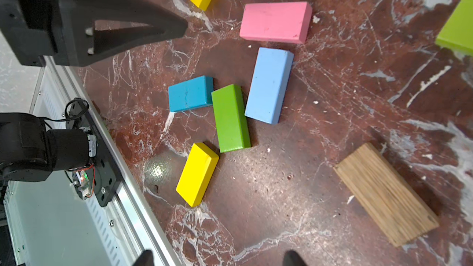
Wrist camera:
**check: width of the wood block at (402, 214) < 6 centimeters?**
Yes.

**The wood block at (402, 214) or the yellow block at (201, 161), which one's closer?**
The wood block.

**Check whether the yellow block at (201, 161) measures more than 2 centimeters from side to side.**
Yes.

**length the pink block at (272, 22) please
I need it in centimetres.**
6.2 centimeters.

